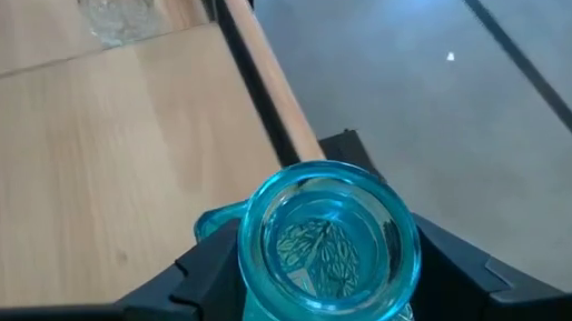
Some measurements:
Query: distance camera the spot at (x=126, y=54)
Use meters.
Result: roughly 0.294 m
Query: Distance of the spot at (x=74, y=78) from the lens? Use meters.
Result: roughly 0.282 m
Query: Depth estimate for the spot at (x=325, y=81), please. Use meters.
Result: roughly 1.416 m
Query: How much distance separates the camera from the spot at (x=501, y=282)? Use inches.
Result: roughly 2.5 in
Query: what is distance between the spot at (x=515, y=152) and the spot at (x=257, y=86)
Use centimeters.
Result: roughly 134.0 cm
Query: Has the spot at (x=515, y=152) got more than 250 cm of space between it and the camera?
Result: no
